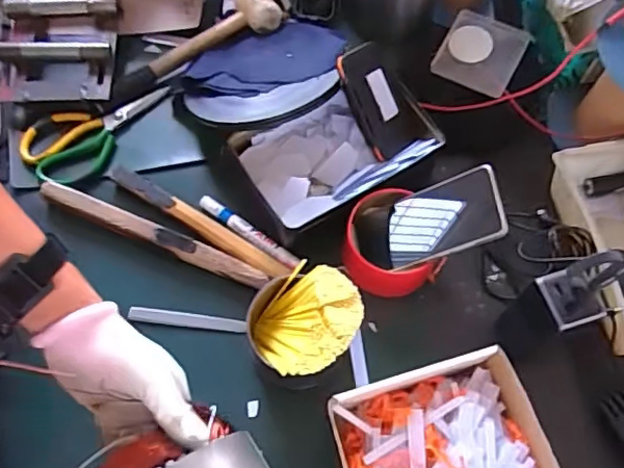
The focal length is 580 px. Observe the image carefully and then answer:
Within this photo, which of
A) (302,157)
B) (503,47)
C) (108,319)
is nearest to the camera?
(108,319)

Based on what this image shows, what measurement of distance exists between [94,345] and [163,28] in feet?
1.675

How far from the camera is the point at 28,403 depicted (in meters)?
0.568

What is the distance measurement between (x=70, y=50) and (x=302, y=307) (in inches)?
17.46

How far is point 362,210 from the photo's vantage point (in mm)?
653

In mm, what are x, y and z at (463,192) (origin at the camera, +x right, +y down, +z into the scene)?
(161, -42, 616)

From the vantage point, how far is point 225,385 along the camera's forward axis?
1.956 feet

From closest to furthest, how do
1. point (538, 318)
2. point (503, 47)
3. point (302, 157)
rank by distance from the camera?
point (538, 318), point (302, 157), point (503, 47)

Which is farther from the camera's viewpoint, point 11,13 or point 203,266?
point 11,13

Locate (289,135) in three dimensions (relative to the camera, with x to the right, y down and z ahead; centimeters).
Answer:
(-2.6, -11.3, 68.1)

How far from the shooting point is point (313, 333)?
0.531 m

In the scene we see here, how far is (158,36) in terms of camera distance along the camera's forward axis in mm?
782

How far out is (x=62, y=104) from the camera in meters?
0.716

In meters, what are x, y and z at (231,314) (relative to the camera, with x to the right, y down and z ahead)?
(-0.089, 0.090, 0.629)

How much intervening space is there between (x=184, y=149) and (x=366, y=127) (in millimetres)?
228

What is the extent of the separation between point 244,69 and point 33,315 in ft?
1.318

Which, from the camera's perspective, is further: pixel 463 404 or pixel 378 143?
pixel 378 143

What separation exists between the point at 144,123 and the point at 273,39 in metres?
0.196

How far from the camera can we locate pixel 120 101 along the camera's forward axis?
735 mm

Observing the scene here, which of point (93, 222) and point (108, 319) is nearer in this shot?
point (108, 319)

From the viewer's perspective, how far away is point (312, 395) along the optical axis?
58.3 cm

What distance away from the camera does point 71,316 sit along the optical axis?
0.421 metres

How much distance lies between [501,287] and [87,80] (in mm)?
555
